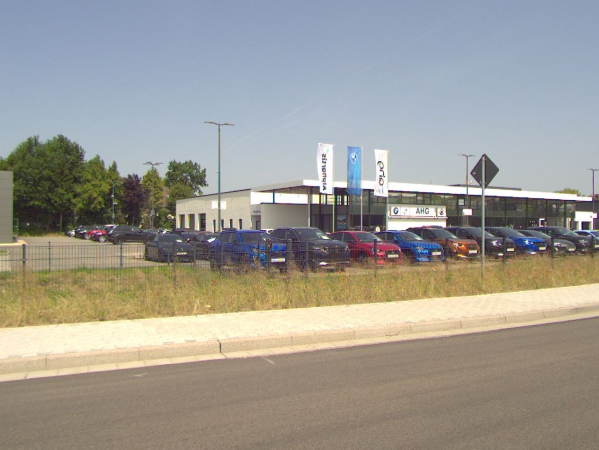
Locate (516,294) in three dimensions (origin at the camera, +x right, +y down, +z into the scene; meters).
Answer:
(4.54, 1.40, 10.05)

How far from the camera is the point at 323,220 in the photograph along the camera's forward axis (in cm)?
6004

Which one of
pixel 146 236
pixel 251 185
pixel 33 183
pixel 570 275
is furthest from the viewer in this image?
pixel 33 183

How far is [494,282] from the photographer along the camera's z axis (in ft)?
36.6

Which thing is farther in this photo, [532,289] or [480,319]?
[532,289]

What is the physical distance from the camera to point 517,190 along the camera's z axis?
66.5 metres

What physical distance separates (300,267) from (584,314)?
549 centimetres

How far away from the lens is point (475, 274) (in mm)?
11062

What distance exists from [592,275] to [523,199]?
62.3 meters

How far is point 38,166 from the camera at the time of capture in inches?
2982

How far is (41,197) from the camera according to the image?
3034 inches

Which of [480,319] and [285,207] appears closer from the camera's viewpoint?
[480,319]

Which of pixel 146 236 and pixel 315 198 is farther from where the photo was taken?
pixel 315 198

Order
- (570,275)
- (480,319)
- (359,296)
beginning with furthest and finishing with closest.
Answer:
(570,275), (359,296), (480,319)

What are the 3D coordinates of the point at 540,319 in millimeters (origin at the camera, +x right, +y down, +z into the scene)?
(4174, 1575, 8325)

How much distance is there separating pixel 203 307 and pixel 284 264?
2.77m

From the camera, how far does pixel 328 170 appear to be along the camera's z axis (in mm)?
35724

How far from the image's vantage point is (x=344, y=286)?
9201 millimetres

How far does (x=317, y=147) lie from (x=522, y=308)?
27.4 m

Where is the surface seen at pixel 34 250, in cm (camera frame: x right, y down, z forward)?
(-1787, 168, 3078)

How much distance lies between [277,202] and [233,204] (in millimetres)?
9860

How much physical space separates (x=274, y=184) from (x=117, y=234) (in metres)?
17.5

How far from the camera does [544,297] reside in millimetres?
9838
